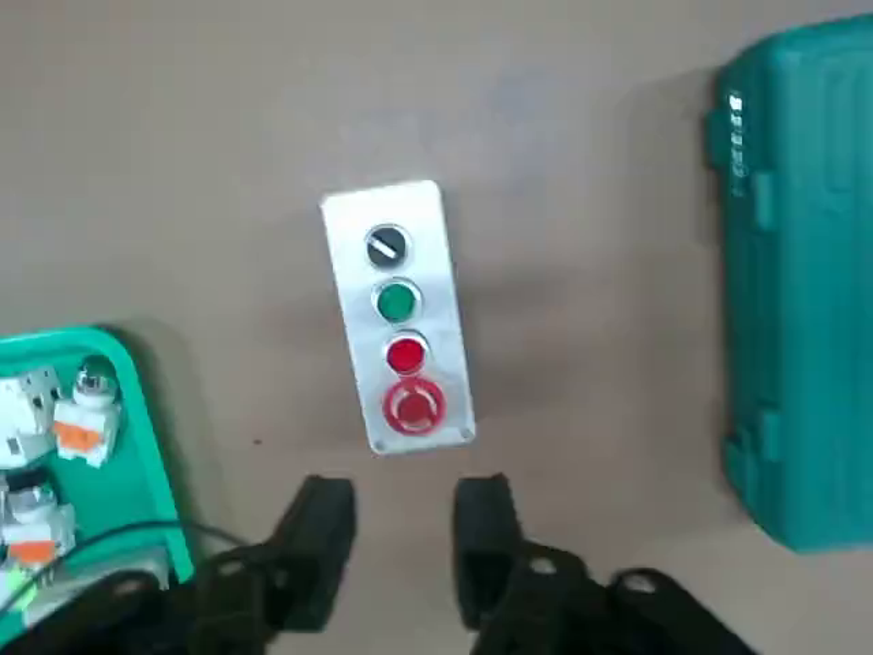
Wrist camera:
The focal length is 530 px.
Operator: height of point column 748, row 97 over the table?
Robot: 45 millimetres.
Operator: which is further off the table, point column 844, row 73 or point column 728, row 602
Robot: Point column 844, row 73.
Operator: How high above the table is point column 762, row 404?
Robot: 50 millimetres.
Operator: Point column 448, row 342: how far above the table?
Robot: 68 millimetres.
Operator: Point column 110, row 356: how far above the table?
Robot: 27 millimetres.
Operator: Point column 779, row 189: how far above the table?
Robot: 66 millimetres.
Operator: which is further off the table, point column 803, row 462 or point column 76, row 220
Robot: Point column 803, row 462.
